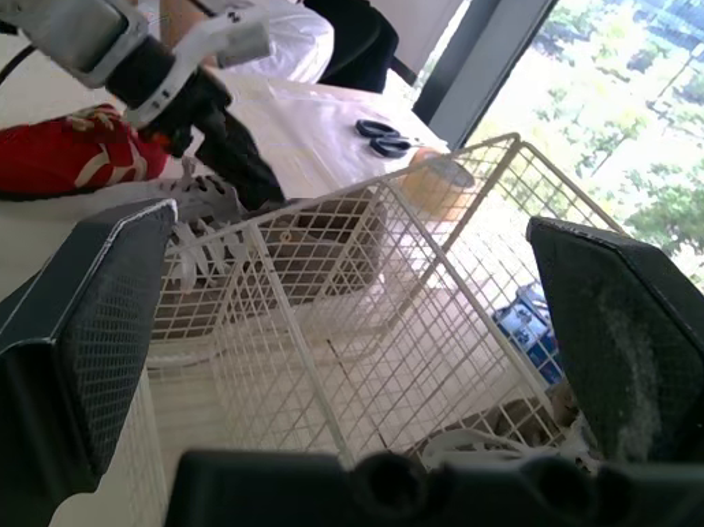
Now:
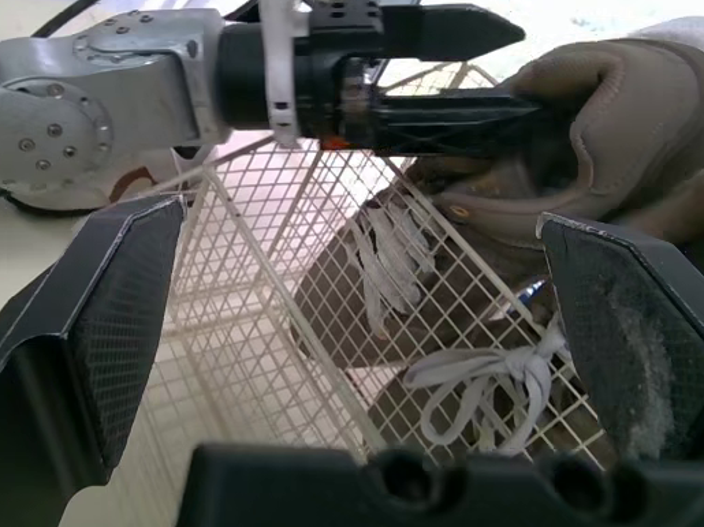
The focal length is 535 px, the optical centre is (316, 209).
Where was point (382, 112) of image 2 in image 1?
moved
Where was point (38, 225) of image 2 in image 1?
hidden
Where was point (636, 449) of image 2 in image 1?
on the gripper
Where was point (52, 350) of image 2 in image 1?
on the gripper
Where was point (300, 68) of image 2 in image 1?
moved
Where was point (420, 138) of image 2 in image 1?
moved
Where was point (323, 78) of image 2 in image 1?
moved
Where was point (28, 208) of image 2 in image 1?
hidden
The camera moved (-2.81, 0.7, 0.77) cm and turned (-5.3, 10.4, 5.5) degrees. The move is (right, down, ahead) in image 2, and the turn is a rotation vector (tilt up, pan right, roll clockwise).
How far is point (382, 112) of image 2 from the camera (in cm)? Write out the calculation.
Match in image 1: it moved, so can't triangulate
Depth ≈ 21.2 cm
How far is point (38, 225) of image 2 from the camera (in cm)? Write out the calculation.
Match in image 1: hidden, so can't triangulate
Depth ≈ 37.3 cm
